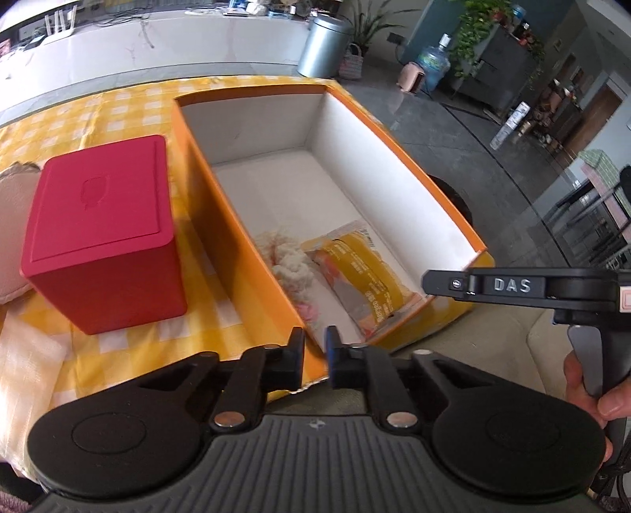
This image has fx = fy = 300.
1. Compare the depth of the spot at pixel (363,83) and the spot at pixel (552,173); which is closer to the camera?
The spot at pixel (363,83).
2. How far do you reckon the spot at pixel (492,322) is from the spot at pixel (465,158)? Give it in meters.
1.52 m.
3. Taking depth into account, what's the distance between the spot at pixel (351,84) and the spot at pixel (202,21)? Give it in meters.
0.99 m.
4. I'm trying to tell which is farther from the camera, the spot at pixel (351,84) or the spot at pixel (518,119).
The spot at pixel (518,119).
